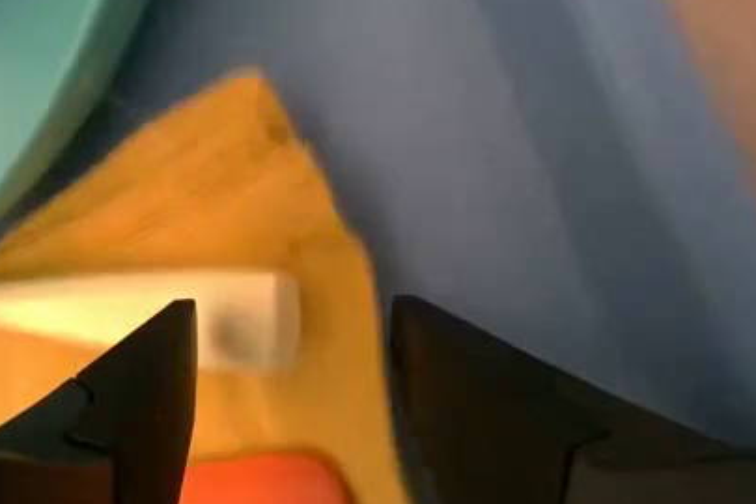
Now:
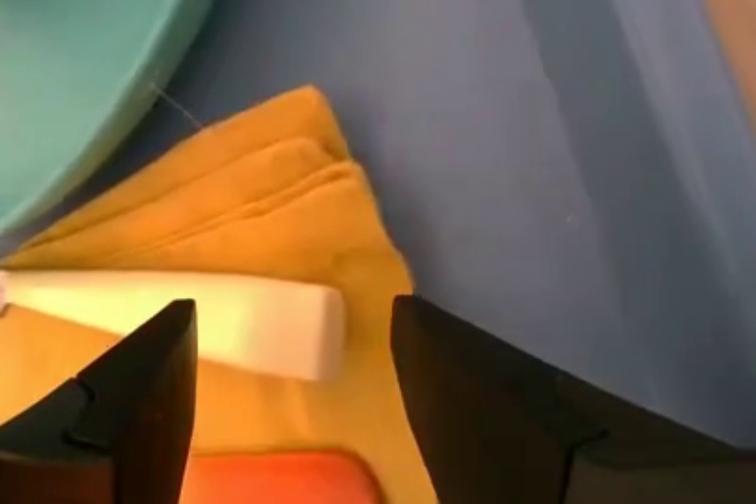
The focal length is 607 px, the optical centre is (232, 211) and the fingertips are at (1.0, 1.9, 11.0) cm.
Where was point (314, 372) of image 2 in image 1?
[273, 368]
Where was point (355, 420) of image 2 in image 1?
[320, 419]
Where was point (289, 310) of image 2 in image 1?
[245, 304]
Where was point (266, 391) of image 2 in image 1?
[227, 390]
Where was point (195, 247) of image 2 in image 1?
[149, 245]
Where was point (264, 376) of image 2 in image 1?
[224, 374]
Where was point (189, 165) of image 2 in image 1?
[137, 160]
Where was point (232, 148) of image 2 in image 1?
[178, 139]
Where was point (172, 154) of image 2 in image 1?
[119, 150]
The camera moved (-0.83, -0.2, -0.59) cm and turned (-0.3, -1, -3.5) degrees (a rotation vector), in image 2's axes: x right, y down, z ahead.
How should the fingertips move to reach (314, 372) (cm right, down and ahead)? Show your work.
Same point in image 1: (273, 368)
Lens distortion: small
With the camera's turn undone = (273, 368) rotated by (0.3, 1, 3.5) degrees = (274, 367)
Parallax in x = 274 - 314 = -40 px
Pixels from centre = 274 - 232 = 42 px
Depth = (focal length * move right - pixels from centre * move ahead) / parallax = (607 * (-0.83) - 42 * (-0.59)) / (-40) = (-503.81 - (-24.78)) / (-40) = -479.03 / (-40) = 12.0 cm
Right of the camera = (x - centre x) * depth / focal length = (314 - 232) * 12.0 / 607 = 1.6 cm
Down from the camera = (y - centre y) * depth / focal length = (372 - 211) * 12.0 / 607 = 3.2 cm
From the fingertips = (right, down, depth) - fingertips = (1.6, 3.2, 12.0) - (1.0, 1.9, 11.0) = (0.6, 1.3, 1.0) cm
Between the fingers? maybe
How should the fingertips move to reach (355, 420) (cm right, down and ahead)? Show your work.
Same point in image 1: (320, 419)
Lens distortion: small
With the camera's turn undone = (320, 419) rotated by (0.3, 1, 3.5) degrees = (318, 421)
Parallax in x = 318 - 355 = -37 px
Pixels from centre = 318 - 232 = 86 px
Depth = (focal length * move right - pixels from centre * move ahead) / parallax = (607 * (-0.83) - 86 * (-0.59)) / (-37) = (-503.81 - (-50.74)) / (-37) = -453.07 / (-37) = 12.2 cm
Right of the camera = (x - centre x) * depth / focal length = (355 - 232) * 12.2 / 607 = 2.5 cm
Down from the camera = (y - centre y) * depth / focal length = (420 - 211) * 12.2 / 607 = 4.2 cm
From the fingertips = (right, down, depth) - fingertips = (2.5, 4.2, 12.2) - (1.0, 1.9, 11.0) = (1.5, 2.3, 1.2) cm
Between the fingers? no
